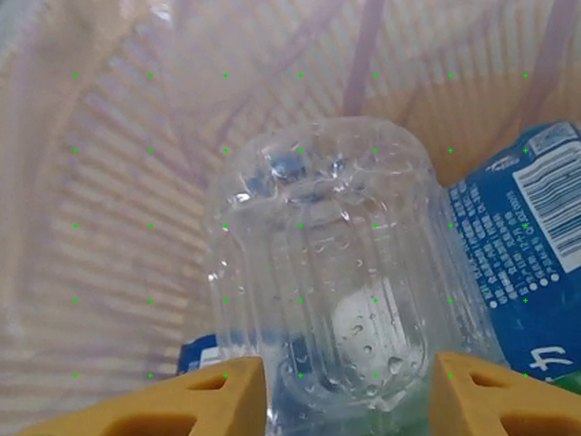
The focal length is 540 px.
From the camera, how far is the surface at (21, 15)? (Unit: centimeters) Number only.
13.1
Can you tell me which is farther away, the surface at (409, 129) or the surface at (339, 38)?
surface at (409, 129)
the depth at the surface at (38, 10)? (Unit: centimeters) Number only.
13.2
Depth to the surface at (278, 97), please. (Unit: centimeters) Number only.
17.2
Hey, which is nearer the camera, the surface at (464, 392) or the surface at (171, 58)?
surface at (464, 392)
